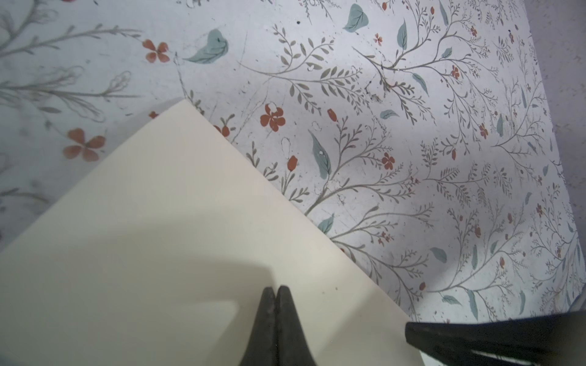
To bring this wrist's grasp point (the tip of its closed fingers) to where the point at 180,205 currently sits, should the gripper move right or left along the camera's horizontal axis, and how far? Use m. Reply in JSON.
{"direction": "left", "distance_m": 0.045}

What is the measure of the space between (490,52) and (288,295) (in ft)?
1.329

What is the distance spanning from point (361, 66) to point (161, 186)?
17.0 cm

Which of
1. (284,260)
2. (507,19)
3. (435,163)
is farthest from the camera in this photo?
(507,19)

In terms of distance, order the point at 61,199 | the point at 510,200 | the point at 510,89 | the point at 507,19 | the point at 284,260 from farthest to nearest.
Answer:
the point at 507,19 > the point at 510,89 > the point at 510,200 > the point at 284,260 > the point at 61,199

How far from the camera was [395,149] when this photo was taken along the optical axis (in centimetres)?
17.4

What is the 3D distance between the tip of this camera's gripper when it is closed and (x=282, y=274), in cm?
1.7

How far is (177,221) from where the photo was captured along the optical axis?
9.6 cm

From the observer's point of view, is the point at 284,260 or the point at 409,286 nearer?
the point at 284,260

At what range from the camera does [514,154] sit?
0.275m

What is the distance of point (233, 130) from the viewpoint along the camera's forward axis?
11.7 cm

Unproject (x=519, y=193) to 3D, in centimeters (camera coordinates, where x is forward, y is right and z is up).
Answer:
(26.8, 32.0, -1.5)

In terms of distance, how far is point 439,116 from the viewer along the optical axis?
0.209m

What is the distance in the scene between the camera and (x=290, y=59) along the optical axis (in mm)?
139

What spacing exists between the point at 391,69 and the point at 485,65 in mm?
196

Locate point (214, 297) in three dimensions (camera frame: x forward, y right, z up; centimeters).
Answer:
(9.7, -2.9, -5.2)

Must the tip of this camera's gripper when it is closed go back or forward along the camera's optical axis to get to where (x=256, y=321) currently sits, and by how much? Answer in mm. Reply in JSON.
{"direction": "back", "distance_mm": 19}

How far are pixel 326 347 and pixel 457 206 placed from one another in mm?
188

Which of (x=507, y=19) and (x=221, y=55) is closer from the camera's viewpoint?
(x=221, y=55)

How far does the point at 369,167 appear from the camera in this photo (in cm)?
15.9

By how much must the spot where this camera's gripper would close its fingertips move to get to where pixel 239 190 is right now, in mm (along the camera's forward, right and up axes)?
(17, -19, 46)

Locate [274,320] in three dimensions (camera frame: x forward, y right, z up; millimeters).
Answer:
(75, 0, -48)

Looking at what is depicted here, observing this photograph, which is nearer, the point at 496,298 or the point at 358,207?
the point at 358,207

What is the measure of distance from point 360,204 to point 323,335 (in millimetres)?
83

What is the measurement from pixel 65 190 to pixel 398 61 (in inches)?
9.90

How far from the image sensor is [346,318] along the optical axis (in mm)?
124

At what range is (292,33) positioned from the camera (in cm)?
14.3
